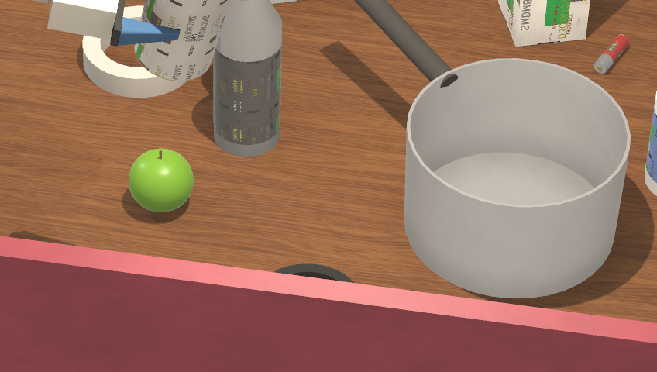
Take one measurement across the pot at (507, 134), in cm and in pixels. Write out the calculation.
True size ≈ 20.3 cm
Edge pixels: (406, 157), (621, 110)
Size in the image = √((621 - 406)² + (157 - 110)²) = 220 px
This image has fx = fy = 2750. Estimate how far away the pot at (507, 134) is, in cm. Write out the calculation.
Distance from the camera = focal length · true size / size in the image = 2750 · 20.3 / 220 = 253.8 cm
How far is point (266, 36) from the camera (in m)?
2.498
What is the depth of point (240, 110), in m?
2.549
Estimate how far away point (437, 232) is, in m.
2.445
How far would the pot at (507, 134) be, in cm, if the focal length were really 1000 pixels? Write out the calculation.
Distance from the camera = focal length · true size / size in the image = 1000 · 20.3 / 220 = 92.3 cm
